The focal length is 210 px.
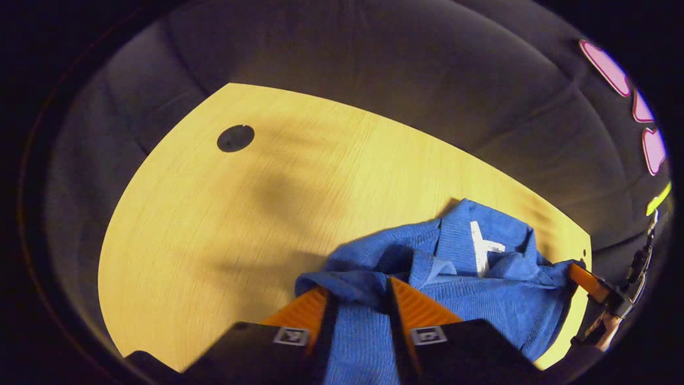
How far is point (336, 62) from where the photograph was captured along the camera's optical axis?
0.225 meters

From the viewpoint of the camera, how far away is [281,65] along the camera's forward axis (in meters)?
0.249

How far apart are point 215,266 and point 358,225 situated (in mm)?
179

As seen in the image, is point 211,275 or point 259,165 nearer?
point 211,275

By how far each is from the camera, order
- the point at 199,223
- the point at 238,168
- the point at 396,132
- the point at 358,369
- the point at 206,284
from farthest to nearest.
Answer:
the point at 396,132
the point at 238,168
the point at 199,223
the point at 206,284
the point at 358,369

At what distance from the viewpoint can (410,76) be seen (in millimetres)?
212

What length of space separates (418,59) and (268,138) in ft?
0.770

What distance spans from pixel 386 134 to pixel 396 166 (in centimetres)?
6.4

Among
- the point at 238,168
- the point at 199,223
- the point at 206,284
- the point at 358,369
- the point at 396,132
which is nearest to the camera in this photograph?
the point at 358,369

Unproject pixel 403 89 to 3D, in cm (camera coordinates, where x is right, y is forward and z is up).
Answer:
(7.7, 23.6, 15.6)

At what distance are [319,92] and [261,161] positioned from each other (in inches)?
6.02

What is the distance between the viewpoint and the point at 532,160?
0.761ft

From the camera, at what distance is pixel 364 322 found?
148 mm

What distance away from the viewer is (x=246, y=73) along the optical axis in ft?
0.914

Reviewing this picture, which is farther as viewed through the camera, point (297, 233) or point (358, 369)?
point (297, 233)

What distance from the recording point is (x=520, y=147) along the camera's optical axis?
0.226 meters

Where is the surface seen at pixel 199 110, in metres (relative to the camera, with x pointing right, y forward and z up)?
(-0.282, 0.309, 0.188)

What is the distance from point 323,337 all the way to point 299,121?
0.315m

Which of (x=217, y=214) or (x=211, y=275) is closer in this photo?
(x=211, y=275)

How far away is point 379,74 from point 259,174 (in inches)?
8.38

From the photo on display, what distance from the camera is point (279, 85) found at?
0.301m

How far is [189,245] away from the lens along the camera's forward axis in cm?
19.8

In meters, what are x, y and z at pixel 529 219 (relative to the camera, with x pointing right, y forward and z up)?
(0.355, 0.276, -0.048)
